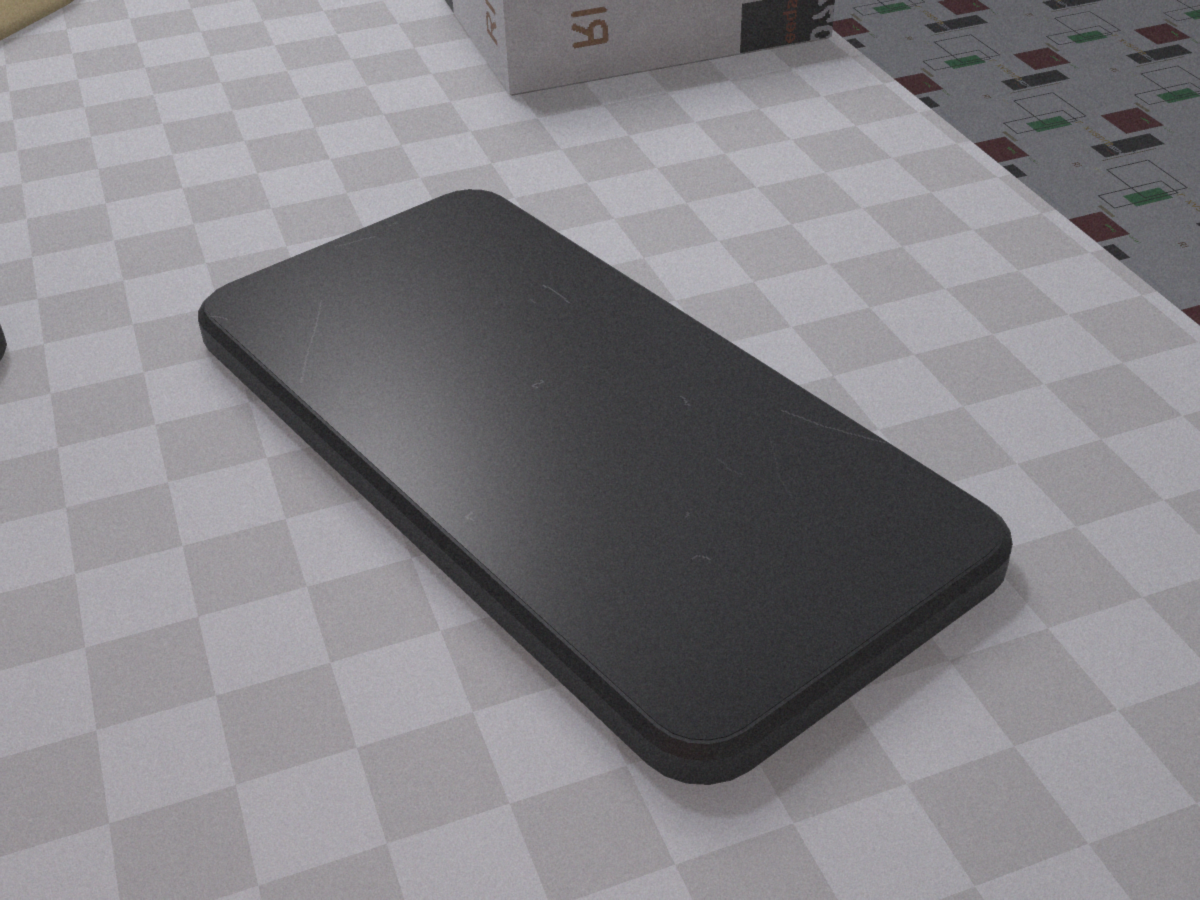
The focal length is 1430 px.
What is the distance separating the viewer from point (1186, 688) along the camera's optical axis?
7.75 inches

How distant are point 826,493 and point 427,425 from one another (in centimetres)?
6.5

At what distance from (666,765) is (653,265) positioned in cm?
12.5

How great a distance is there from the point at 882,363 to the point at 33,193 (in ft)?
0.613

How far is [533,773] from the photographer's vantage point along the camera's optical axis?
0.619 feet

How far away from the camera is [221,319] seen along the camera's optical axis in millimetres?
257

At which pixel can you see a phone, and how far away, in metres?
[610, 477], 0.221 metres

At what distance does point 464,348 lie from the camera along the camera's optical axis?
248mm

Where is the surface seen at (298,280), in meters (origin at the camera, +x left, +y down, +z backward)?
(0.056, -0.032, -0.266)

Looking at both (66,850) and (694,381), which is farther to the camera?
(694,381)

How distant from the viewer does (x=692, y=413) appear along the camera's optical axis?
233 mm

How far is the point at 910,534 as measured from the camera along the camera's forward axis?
21.0 cm

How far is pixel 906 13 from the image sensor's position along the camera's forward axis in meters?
2.536

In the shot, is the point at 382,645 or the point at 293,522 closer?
the point at 382,645

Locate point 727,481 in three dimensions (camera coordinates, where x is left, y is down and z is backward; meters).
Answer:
(-0.020, 0.005, -0.220)

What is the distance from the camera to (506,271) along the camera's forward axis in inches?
10.51

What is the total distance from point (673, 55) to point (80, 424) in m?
0.174

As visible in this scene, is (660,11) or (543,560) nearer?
(543,560)
